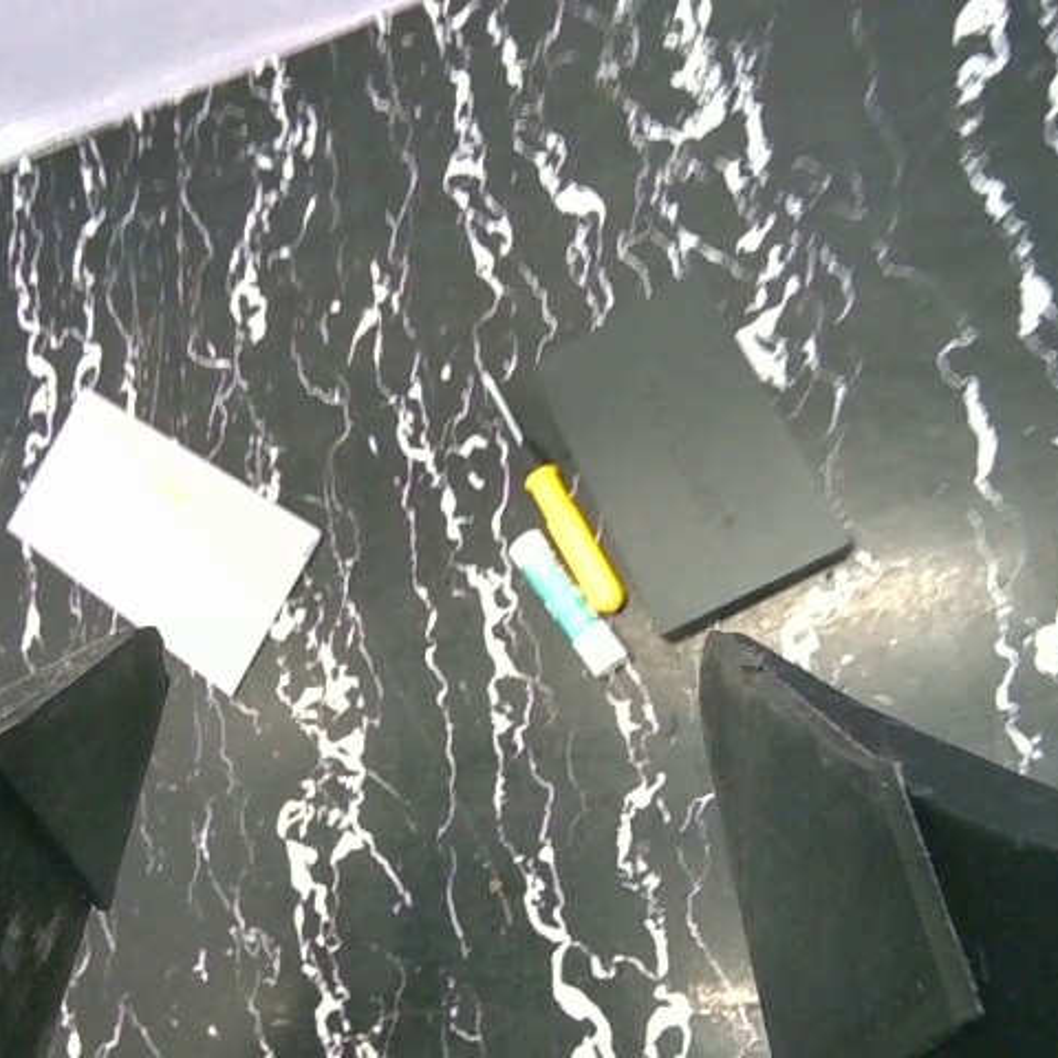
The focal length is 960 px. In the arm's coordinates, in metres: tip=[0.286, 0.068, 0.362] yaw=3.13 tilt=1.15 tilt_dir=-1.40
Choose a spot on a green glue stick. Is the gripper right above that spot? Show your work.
Green glue stick: pixel (600, 649)
Where the gripper would land: (721, 731)
Offset right in the picture ≈ -0.054 m
Offset up in the picture ≈ 0.041 m
Picture right, in the arm's axes = (cos(yaw), sin(yaw)) = (cos(3.13), sin(3.13)) = (-1.000, 0.012)
Picture up, in the arm's axes = (-sin(yaw), cos(yaw)) = (-0.012, -1.000)
Move = offset right · picture right + offset up · picture up = -0.054 · (-1.000, 0.012) + 0.041 · (-0.012, -1.000) = (0.054, -0.042) m
New position = tip + move = (0.286, 0.068) + (0.054, -0.042) = (0.340, 0.026) m
Distance to move = √(0.054² + (-0.042)²) = 0.068 m
Lined up (within 0.02 m)? 0.068 ≥ 0.02, so no
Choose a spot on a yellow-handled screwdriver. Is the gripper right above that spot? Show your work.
Yellow-handled screwdriver: pixel (567, 530)
Where the gripper would land: (721, 731)
Offset right in the picture ≈ -0.067 m
Offset up in the picture ≈ 0.102 m
Picture right, in the arm's axes = (cos(yaw), sin(yaw)) = (cos(3.13), sin(3.13)) = (-1.000, 0.012)
Picture up, in the arm's axes = (-sin(yaw), cos(yaw)) = (-0.012, -1.000)
Move = offset right · picture right + offset up · picture up = -0.067 · (-1.000, 0.012) + 0.102 · (-0.012, -1.000) = (0.066, -0.103) m
New position = tip + move = (0.286, 0.068) + (0.066, -0.103) = (0.352, -0.035) m
Distance to move = √(0.066² + (-0.103)²) = 0.122 m
Lined up (within 0.02 m)? 0.122 ≥ 0.02, so no
